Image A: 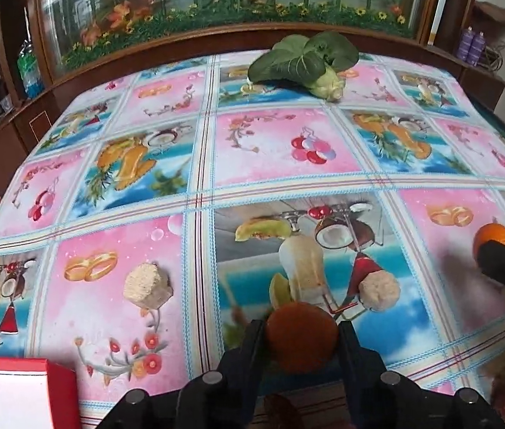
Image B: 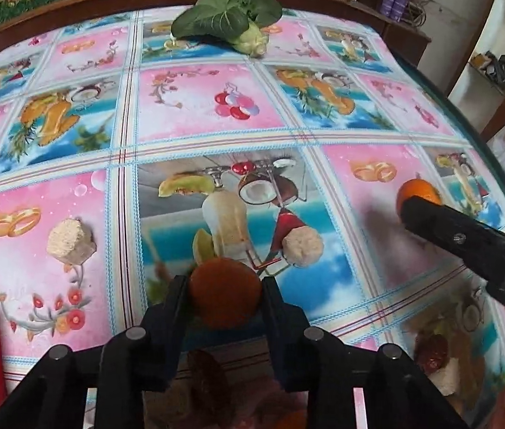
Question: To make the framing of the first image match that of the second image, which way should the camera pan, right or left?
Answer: right

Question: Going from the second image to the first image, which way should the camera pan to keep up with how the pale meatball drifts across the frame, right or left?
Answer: right

